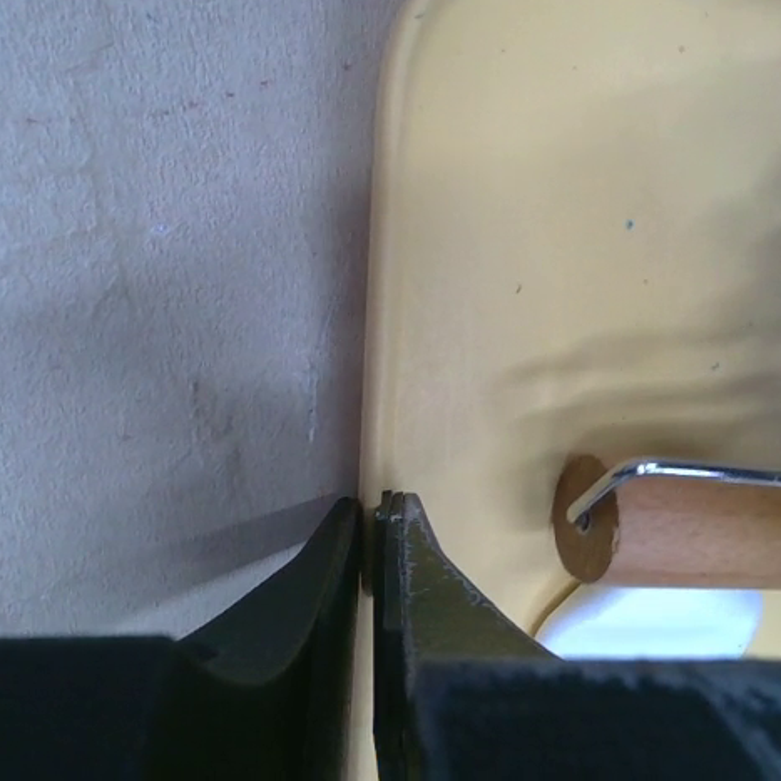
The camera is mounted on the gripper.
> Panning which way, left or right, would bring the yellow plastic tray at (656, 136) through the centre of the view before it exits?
right
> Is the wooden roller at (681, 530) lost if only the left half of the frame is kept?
yes
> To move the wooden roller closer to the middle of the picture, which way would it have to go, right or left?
left
